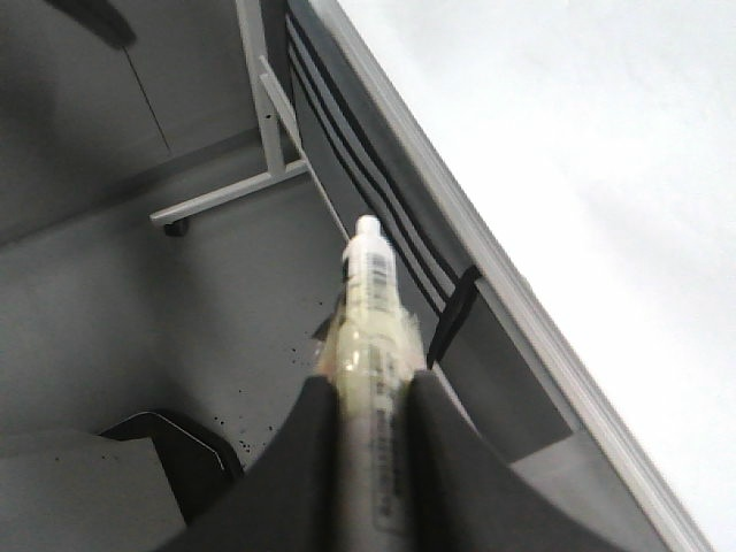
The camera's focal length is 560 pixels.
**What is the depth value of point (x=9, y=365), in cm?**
113.0 cm.

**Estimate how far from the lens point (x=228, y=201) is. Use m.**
1.296 m.

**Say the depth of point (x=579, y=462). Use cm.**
41.8 cm.

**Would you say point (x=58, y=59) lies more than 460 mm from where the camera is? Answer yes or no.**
Yes.

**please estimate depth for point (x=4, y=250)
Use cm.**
122.5 cm.

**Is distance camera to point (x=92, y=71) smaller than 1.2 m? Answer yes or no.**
Yes.

